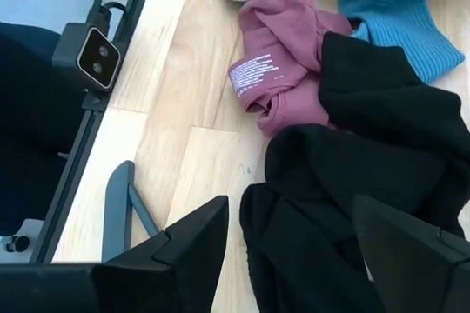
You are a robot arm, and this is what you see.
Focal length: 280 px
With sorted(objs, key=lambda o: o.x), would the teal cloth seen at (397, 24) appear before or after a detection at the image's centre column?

after

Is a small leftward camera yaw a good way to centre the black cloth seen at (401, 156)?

no

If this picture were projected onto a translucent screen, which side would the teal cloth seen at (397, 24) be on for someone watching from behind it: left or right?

left

